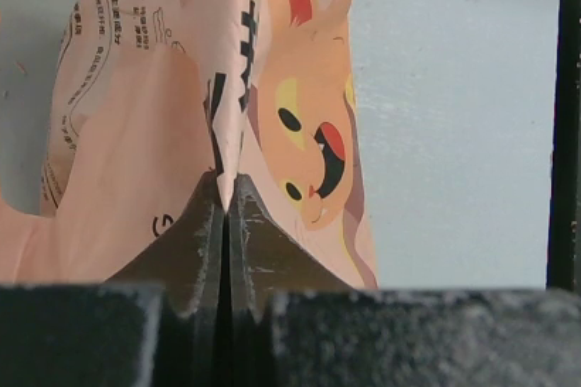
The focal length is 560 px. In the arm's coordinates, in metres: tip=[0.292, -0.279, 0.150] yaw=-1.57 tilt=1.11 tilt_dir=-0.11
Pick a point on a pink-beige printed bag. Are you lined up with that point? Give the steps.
Pink-beige printed bag: at (204, 58)
Where the gripper would land, going straight down: (226, 178)
Gap right in the picture ≈ -0.009 m
Gap up in the picture ≈ 0.027 m
Picture right, in the arm's axes = (cos(yaw), sin(yaw)) = (cos(-1.57), sin(-1.57)) = (0.001, -1.000)
Picture up, in the arm's axes = (-sin(yaw), cos(yaw)) = (1.000, 0.001)
Move = gap right × picture right + gap up × picture up = -0.009 × (0.001, -1.000) + 0.027 × (1.000, 0.001) = (0.027, 0.009) m
Target = tip + move = (0.292, -0.279) + (0.027, 0.009) = (0.319, -0.270) m
Length of the move = √(0.027² + 0.009²) = 0.028 m
Lined up (within 0.02 m)? 0.028 ≥ 0.02, so no
